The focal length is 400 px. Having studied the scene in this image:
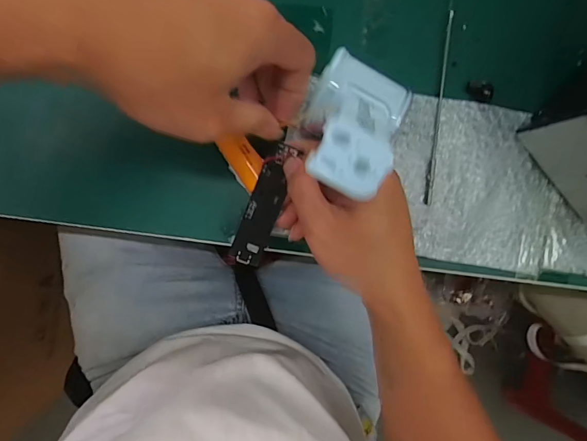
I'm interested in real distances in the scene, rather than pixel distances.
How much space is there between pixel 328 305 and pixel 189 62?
0.347m

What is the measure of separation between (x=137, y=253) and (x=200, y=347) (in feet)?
0.484

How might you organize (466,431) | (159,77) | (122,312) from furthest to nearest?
1. (122,312)
2. (466,431)
3. (159,77)

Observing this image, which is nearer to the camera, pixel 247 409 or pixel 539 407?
pixel 247 409

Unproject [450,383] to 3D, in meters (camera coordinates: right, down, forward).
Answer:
(0.102, 0.105, 0.259)

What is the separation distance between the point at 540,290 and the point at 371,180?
2.113 feet

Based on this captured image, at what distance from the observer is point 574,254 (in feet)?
1.074

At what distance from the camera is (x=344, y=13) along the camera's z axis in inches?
12.05

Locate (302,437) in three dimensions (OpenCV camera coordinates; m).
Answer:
(0.007, 0.154, 0.284)

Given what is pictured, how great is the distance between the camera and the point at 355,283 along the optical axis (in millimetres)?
244

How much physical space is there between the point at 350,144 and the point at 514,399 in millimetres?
1333

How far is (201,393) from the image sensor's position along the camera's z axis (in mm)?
269

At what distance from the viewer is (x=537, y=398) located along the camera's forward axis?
1114mm

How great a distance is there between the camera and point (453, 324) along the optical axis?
1079 mm

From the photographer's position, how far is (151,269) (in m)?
0.457

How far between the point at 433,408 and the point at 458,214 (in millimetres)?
141

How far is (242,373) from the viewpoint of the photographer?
0.313 metres

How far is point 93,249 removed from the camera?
45.5cm

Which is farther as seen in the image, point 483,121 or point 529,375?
point 529,375

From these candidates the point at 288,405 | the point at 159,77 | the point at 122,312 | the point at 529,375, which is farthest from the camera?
the point at 529,375

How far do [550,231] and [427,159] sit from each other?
0.118 m

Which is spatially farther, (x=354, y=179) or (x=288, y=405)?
(x=288, y=405)

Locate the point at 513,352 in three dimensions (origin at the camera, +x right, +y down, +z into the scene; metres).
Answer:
(0.608, 0.366, 1.106)
